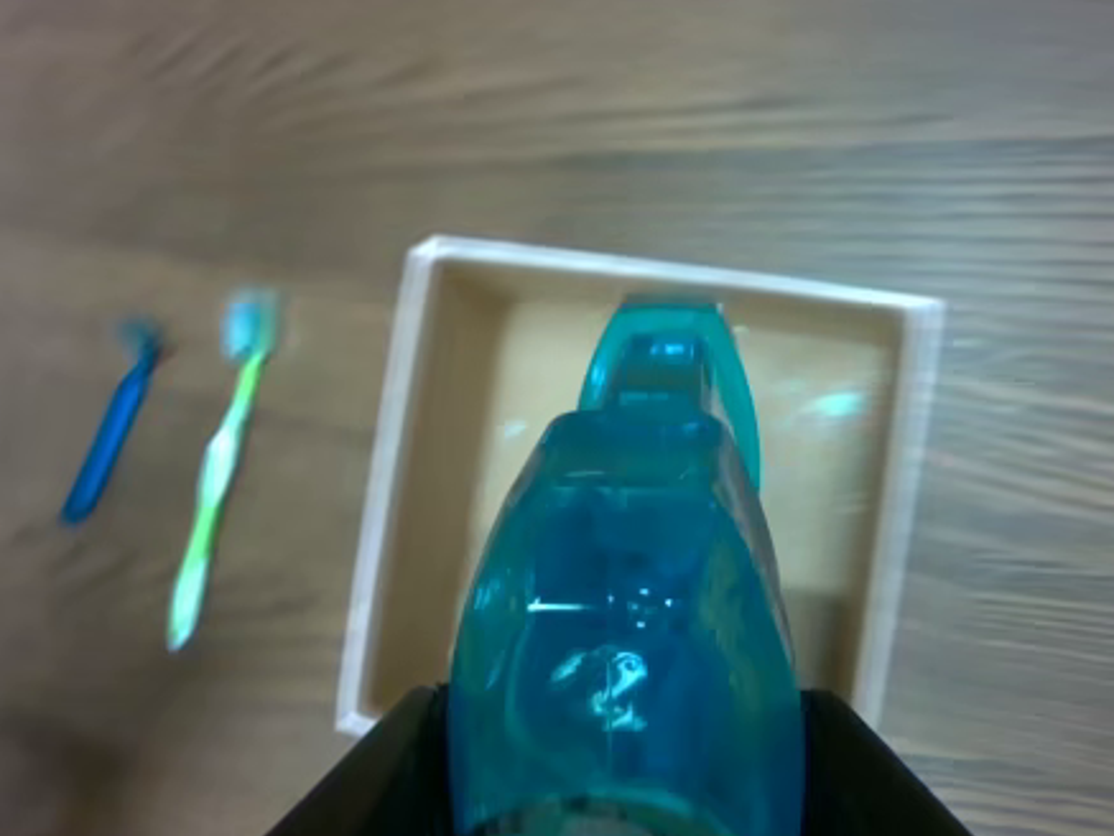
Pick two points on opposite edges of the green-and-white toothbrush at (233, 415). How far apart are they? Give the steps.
True size ≈ 18.9 cm
Edges: (190, 639), (258, 291)
Apparent size = sqrt((258 - 190)^2 + (639 - 291)^2) = 355 px
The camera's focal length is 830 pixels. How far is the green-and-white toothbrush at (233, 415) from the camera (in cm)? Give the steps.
Depth = focal length * true size / apparent size = 830 * 18.9 / 355 = 44.2 cm
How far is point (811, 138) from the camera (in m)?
0.389
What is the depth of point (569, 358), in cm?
40.4
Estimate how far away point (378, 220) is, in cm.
43.0
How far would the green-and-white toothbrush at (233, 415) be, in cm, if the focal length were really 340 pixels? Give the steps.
Depth = focal length * true size / apparent size = 340 * 18.9 / 355 = 18.1 cm
